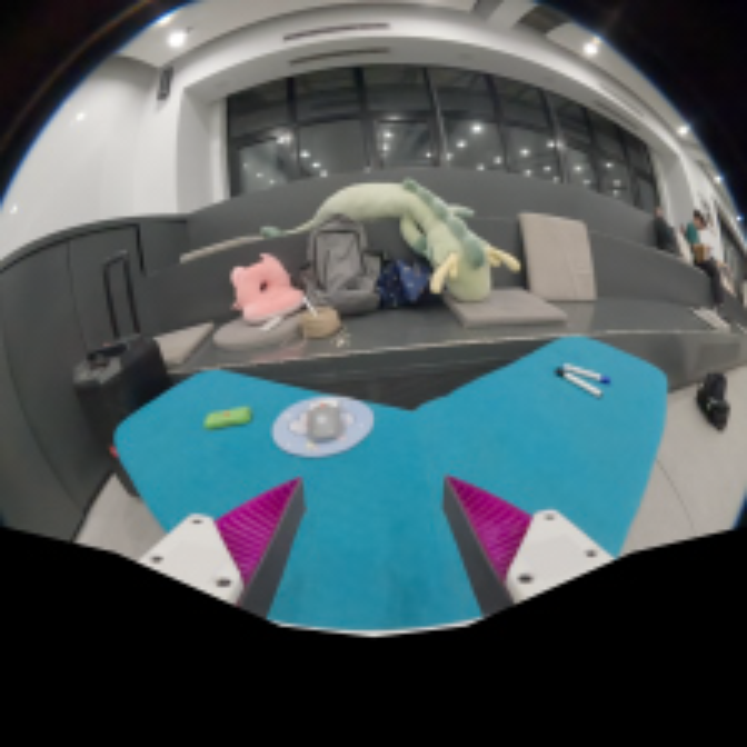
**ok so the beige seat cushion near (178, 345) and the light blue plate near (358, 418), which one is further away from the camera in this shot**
beige seat cushion

